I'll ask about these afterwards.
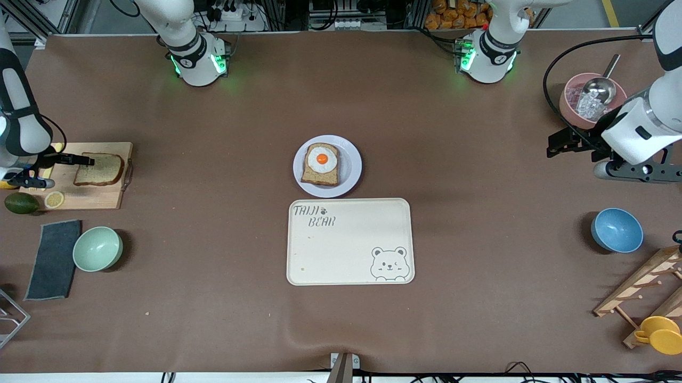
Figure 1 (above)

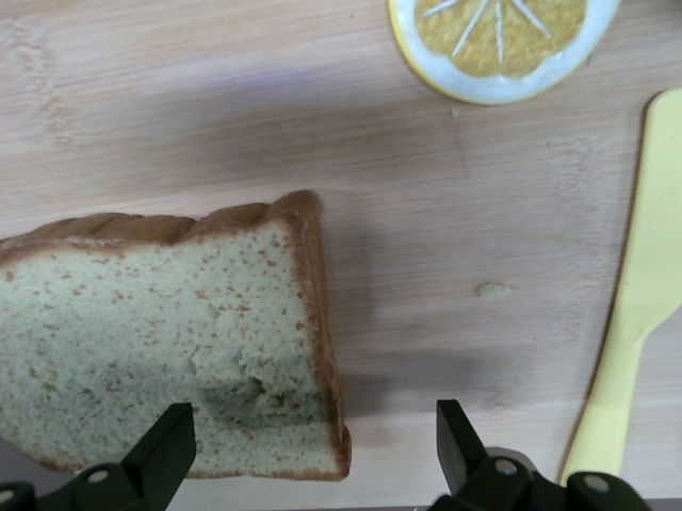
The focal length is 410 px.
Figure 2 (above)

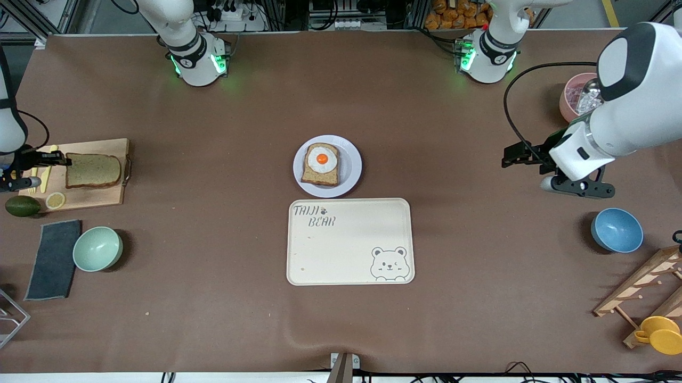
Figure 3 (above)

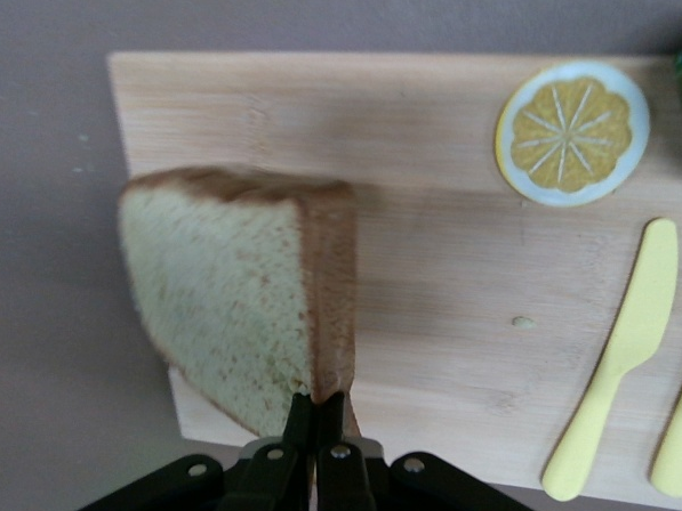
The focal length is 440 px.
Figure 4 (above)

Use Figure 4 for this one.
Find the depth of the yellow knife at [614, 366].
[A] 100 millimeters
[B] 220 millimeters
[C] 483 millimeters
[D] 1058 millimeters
[B] 220 millimeters
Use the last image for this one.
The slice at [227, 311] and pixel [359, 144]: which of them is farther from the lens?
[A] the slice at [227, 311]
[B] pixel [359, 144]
[B] pixel [359, 144]
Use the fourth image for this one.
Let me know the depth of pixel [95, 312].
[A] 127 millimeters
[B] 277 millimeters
[B] 277 millimeters
